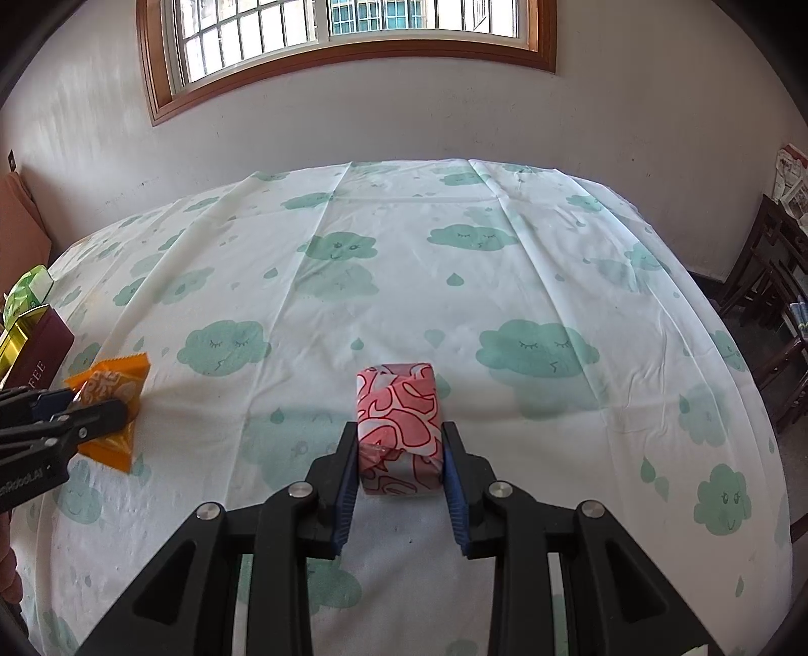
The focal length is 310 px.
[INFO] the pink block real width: 2.9 cm.
